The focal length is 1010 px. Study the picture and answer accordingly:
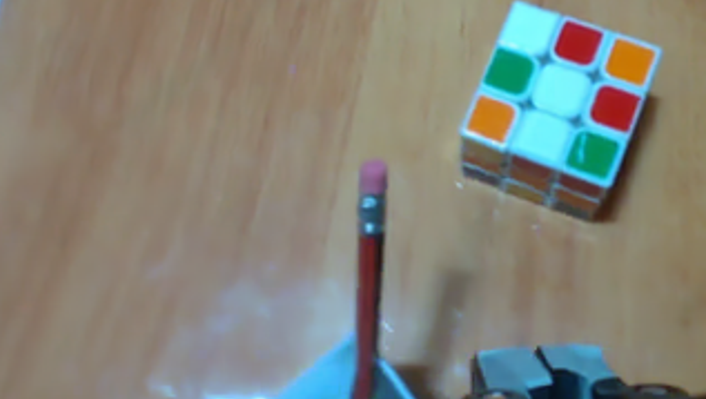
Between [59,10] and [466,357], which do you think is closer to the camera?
[466,357]

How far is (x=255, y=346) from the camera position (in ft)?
1.30

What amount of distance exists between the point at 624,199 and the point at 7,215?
250 mm

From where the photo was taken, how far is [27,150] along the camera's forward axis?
0.42 m

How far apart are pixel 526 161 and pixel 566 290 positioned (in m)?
0.07

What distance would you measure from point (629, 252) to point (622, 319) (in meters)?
0.03

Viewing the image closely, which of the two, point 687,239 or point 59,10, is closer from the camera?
point 687,239

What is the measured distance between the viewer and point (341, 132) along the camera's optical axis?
413mm

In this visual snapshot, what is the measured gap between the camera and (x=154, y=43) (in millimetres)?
430

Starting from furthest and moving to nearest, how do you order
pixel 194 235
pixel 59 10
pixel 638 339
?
pixel 59 10
pixel 194 235
pixel 638 339

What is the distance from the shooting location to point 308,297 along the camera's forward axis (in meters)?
0.40

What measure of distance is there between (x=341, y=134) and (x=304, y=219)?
38 mm

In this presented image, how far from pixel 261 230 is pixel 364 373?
0.14 meters

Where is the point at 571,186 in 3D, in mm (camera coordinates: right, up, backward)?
(78, 5, -358)

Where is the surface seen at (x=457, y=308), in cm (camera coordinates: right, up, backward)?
(4.1, -4.2, -39.2)

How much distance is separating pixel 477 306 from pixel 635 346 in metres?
0.06

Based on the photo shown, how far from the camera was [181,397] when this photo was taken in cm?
39.4

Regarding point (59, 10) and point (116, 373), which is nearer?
point (116, 373)

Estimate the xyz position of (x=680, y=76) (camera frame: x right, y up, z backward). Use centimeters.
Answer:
(13.2, 5.0, -40.5)

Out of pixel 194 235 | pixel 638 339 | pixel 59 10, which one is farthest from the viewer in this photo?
pixel 59 10

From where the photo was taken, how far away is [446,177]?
1.327 feet

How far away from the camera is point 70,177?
419 mm

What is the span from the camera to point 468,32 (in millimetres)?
418
